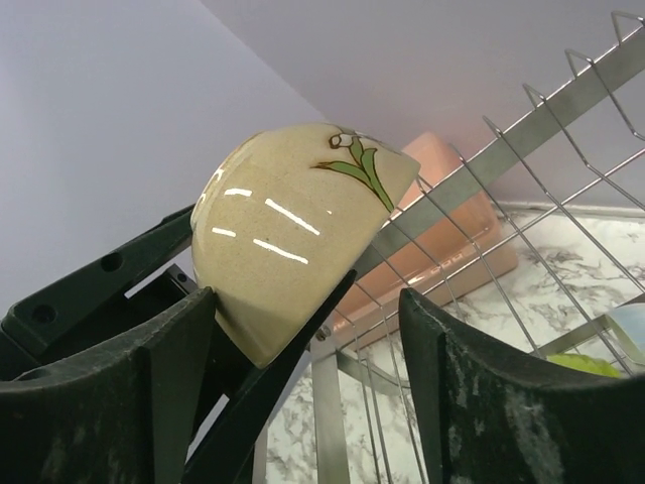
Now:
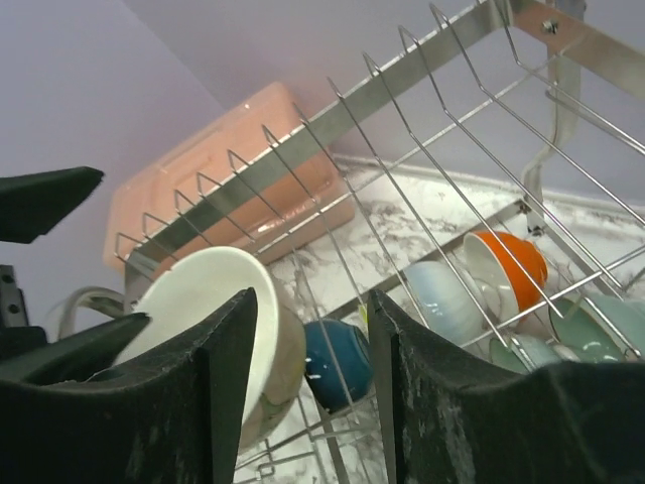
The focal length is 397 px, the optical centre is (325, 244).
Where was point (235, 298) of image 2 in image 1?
on the gripper
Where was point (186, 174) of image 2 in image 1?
hidden
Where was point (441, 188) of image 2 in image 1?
[632, 228]
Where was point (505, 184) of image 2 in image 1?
out of view
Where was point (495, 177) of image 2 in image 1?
out of view
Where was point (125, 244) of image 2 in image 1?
hidden
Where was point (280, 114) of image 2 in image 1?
[432, 163]
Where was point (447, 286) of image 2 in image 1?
out of view
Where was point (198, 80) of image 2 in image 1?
hidden
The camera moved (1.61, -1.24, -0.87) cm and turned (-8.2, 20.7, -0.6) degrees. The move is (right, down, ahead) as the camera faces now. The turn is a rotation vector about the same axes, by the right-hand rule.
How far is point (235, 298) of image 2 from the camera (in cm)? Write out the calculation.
Match in image 1: it moves with the camera, so can't triangulate
Estimated depth ≈ 13.2 cm
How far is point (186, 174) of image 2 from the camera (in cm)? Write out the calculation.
Match in image 1: hidden, so can't triangulate
Estimated depth ≈ 67.1 cm
